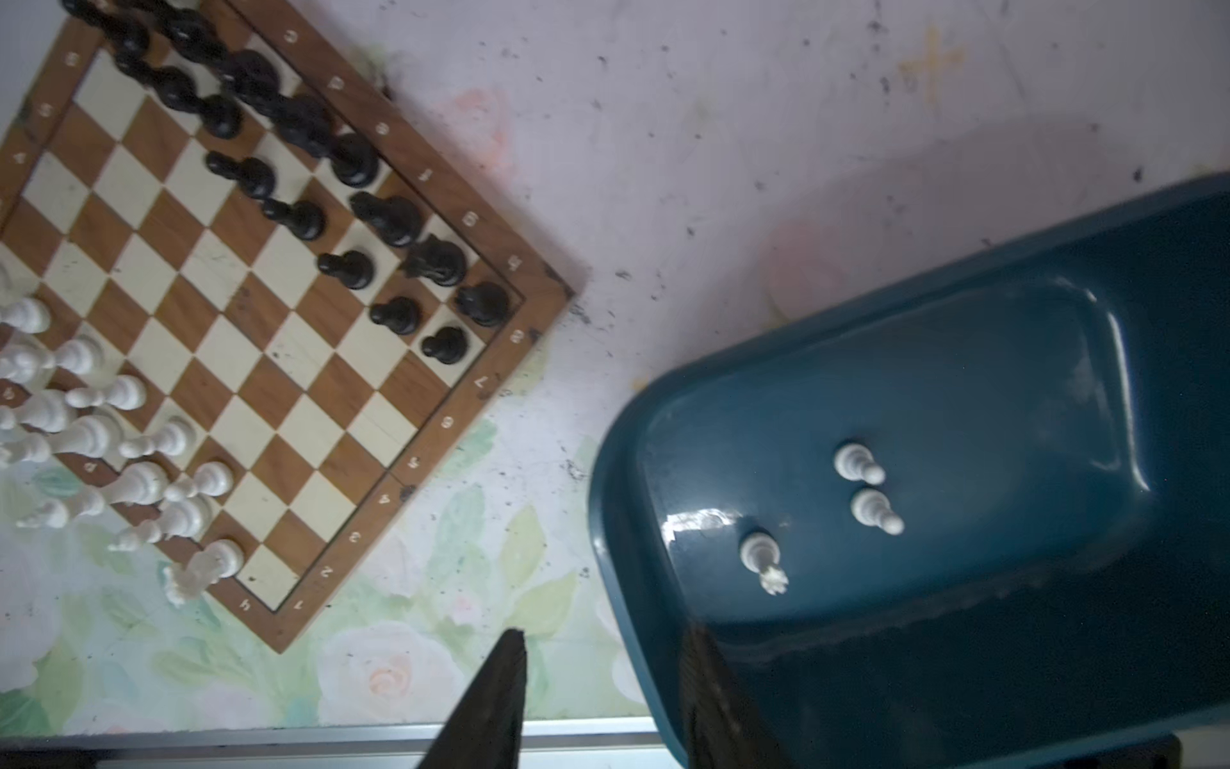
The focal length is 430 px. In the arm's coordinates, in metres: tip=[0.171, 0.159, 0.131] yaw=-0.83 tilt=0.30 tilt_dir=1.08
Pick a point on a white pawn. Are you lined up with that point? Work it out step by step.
White pawn: pixel (220, 562)
Going straight down, the gripper lands at: (615, 525)
Offset right in the image ~ -0.197 m
Offset up in the image ~ -0.042 m
Image right, in the arm's axes = (cos(yaw), sin(yaw)) = (cos(-0.83), sin(-0.83)) = (0.675, -0.738)
Image up, in the arm's axes = (-sin(yaw), cos(yaw)) = (0.738, 0.675)
Move = offset right * image right + offset up * image up = -0.197 * (0.675, -0.738) + (-0.042) * (0.738, 0.675) = (-0.164, 0.117) m
Goal = tip + move = (0.171, 0.159) + (-0.164, 0.117) = (0.007, 0.276) m
Length of the move = sqrt((-0.164)**2 + 0.117**2) = 0.201 m
Lined up (within 0.02 m)? 0.201 >= 0.02, so no
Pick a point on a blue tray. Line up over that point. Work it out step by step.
Blue tray: pixel (1018, 634)
Going straight down, the gripper lands at: (615, 525)
Offset right in the image ~ 0.181 m
Offset up in the image ~ -0.063 m
Image right, in the arm's axes = (cos(yaw), sin(yaw)) = (cos(-0.83), sin(-0.83)) = (0.675, -0.738)
Image up, in the arm's axes = (-sin(yaw), cos(yaw)) = (0.738, 0.675)
Move = offset right * image right + offset up * image up = 0.181 * (0.675, -0.738) + (-0.063) * (0.738, 0.675) = (0.076, -0.176) m
Goal = tip + move = (0.171, 0.159) + (0.076, -0.176) = (0.247, -0.017) m
Length of the move = sqrt(0.076**2 + (-0.176)**2) = 0.192 m
Lined up to begin with (within 0.02 m)? 0.192 >= 0.02, so no
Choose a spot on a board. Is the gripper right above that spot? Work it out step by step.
Board: pixel (313, 398)
Going straight down, the gripper lands at: (615, 525)
Offset right in the image ~ -0.146 m
Offset up in the image ~ 0.033 m
Image right, in the arm's axes = (cos(yaw), sin(yaw)) = (cos(-0.83), sin(-0.83)) = (0.675, -0.738)
Image up, in the arm's axes = (-sin(yaw), cos(yaw)) = (0.738, 0.675)
Move = offset right * image right + offset up * image up = -0.146 * (0.675, -0.738) + 0.033 * (0.738, 0.675) = (-0.074, 0.130) m
Goal = tip + move = (0.171, 0.159) + (-0.074, 0.130) = (0.097, 0.289) m
Length of the move = sqrt((-0.074)**2 + 0.130**2) = 0.150 m
Lined up (within 0.02 m)? 0.150 >= 0.02, so no
